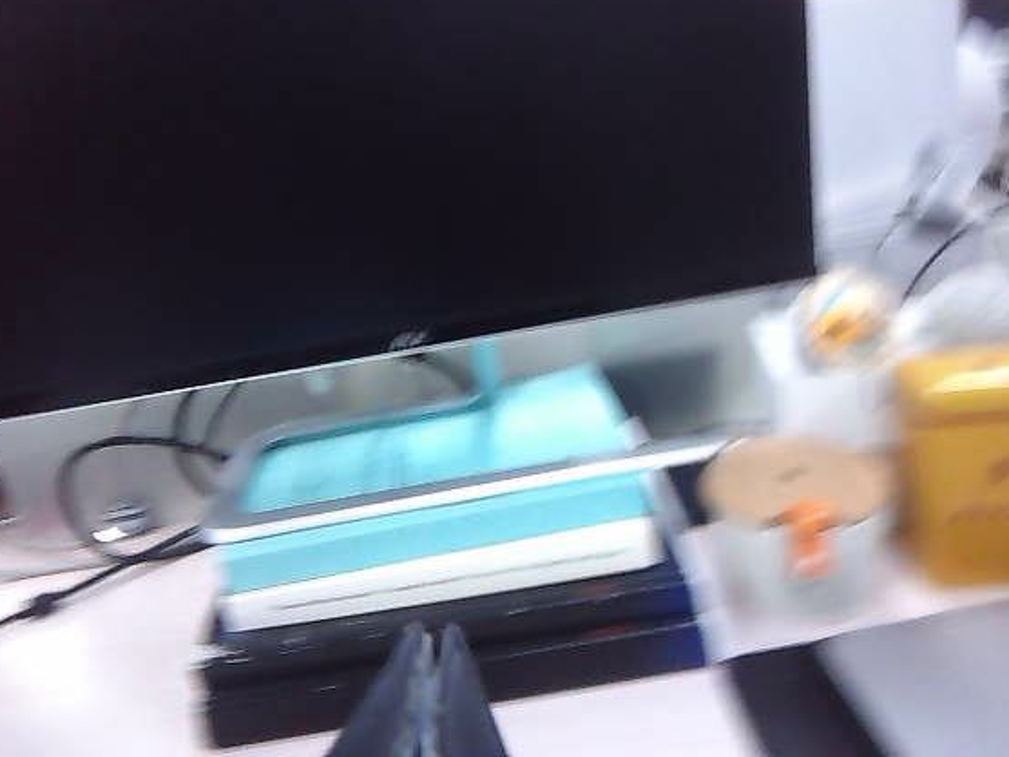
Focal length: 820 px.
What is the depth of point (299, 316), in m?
0.50
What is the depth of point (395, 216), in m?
0.48
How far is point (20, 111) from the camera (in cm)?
44.5
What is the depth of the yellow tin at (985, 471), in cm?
48.5
